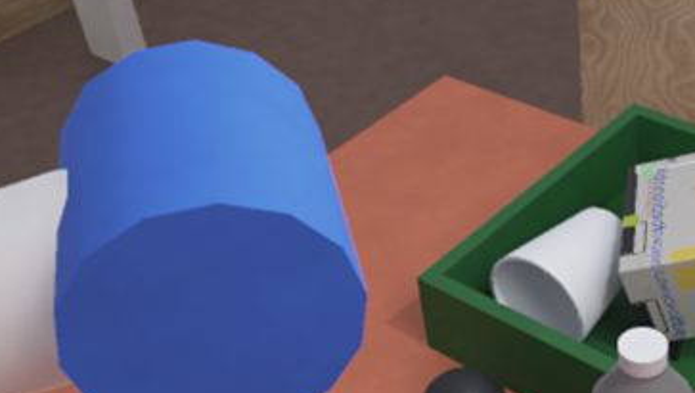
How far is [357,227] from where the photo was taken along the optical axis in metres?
1.066

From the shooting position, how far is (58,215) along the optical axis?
1.206 ft

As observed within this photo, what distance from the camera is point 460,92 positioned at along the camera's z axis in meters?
1.231

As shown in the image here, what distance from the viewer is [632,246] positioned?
2.686 ft

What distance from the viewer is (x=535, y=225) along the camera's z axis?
3.113 feet

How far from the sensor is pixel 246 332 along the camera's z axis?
34.9cm

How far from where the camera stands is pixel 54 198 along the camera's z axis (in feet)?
1.218

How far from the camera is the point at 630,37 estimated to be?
139.7cm
